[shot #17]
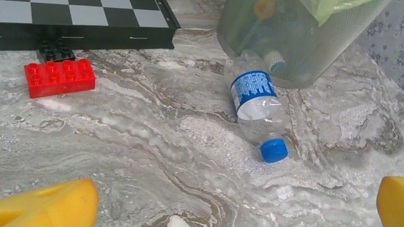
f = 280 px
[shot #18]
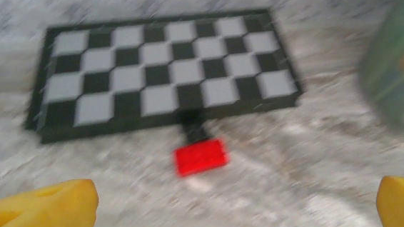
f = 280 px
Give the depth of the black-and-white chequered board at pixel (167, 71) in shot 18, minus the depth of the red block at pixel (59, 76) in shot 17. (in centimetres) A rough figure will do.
9 cm
